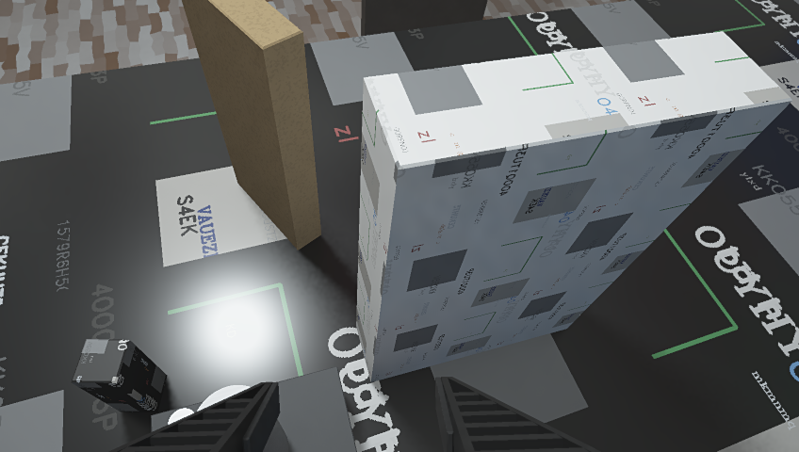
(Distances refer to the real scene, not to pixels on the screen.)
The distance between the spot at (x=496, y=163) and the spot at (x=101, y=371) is 0.22m.
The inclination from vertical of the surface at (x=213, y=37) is 0 deg.
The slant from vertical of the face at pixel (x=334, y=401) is 90 deg.
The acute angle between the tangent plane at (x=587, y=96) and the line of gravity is 90 deg.
